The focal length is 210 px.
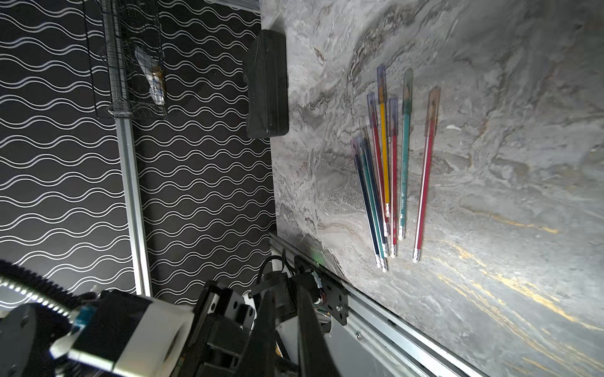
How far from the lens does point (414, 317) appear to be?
0.926 ft

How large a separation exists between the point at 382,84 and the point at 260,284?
0.396 metres

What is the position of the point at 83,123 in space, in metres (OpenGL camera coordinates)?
(-0.519, 0.141, -0.524)

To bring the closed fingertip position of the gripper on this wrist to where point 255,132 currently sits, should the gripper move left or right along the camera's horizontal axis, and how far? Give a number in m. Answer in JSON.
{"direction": "left", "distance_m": 0.107}

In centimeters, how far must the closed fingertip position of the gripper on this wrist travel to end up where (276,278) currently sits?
36.7

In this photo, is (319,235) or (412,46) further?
(319,235)

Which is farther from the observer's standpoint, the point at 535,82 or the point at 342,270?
the point at 342,270

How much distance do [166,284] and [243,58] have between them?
26.16 inches

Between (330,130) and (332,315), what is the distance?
1.161 ft

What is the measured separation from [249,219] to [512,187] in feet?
2.128

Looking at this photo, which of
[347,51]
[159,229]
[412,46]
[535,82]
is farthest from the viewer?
[159,229]

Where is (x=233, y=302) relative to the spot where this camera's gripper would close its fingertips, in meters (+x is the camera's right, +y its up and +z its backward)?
(-0.058, -0.057, -0.112)

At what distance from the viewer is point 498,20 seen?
0.607 ft

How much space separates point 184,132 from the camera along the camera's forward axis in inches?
24.85

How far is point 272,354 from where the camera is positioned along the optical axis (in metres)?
0.067

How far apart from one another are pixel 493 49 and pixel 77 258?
0.838m

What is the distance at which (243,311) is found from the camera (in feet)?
0.698

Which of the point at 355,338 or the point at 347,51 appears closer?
the point at 347,51

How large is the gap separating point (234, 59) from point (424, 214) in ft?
2.287

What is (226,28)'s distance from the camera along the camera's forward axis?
2.236 ft

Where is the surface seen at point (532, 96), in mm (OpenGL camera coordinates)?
(196, 66, -172)

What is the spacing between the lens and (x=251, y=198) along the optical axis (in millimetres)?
728

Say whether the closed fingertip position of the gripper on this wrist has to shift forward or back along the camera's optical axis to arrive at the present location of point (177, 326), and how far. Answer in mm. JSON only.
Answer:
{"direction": "forward", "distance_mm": 35}

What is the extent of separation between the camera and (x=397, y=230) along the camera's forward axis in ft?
0.966

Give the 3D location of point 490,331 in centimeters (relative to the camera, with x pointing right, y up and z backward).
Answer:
(19.8, -13.8, -21.1)

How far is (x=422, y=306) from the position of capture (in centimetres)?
27.1

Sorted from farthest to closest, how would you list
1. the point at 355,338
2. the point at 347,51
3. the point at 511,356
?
1. the point at 355,338
2. the point at 347,51
3. the point at 511,356
